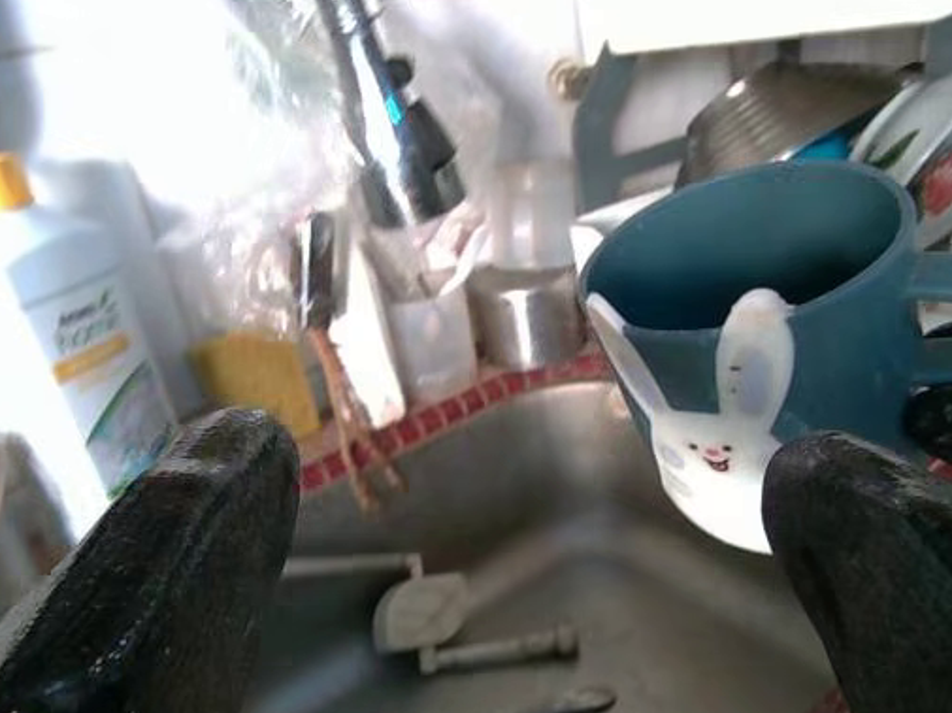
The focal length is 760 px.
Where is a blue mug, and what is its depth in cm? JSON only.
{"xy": [751, 300], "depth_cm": 16.5}
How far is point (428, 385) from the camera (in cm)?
57.8
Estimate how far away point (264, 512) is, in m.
0.087
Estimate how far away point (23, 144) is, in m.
0.440
